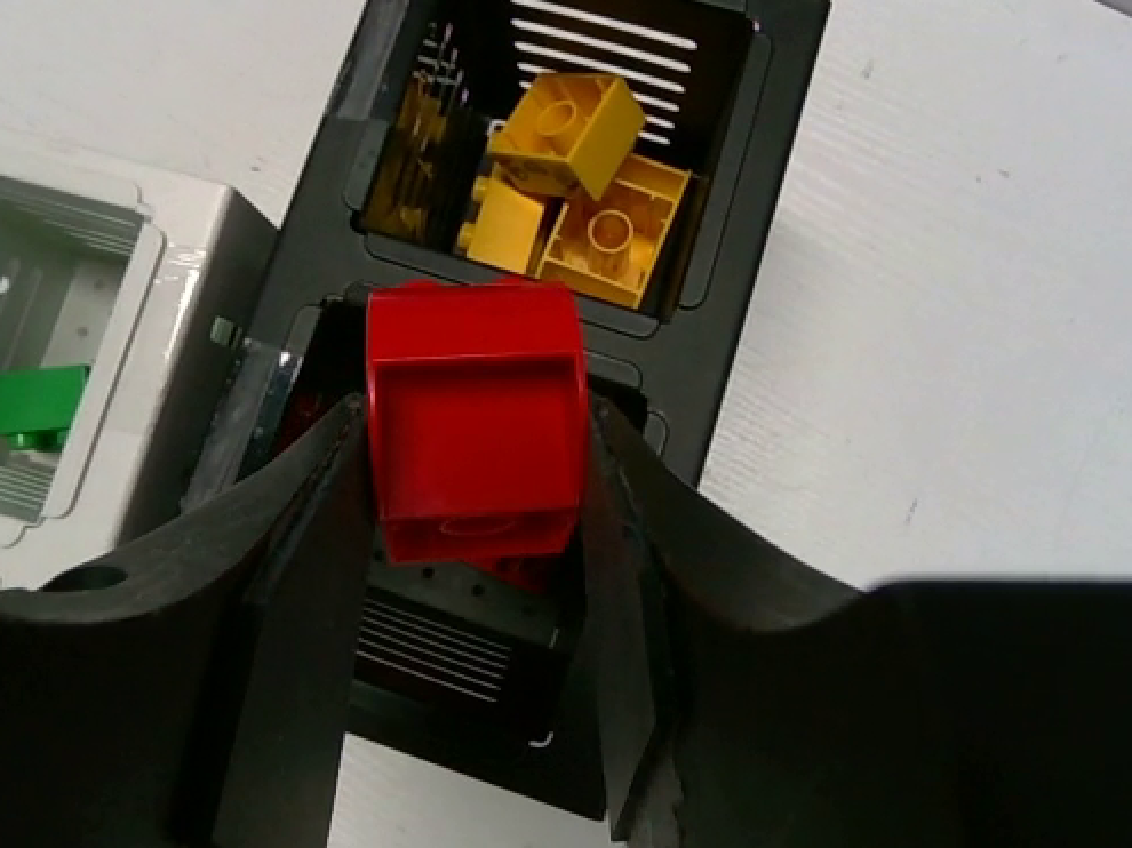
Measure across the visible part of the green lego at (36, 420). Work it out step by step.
True size ≈ 2.5 cm
Edge pixels: (36, 369), (36, 449)
Size in the image = 449 − 369 = 80 px
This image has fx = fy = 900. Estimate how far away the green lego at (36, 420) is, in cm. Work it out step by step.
Depth = focal length × true size ÷ size in the image = 900 × 2.5 ÷ 80 = 28.1 cm
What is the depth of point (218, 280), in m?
0.213
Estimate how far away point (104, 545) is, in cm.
19.4
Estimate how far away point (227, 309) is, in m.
0.222
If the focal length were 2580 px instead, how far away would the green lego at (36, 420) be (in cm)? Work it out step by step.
Depth = focal length × true size ÷ size in the image = 2580 × 2.5 ÷ 80 = 80.6 cm
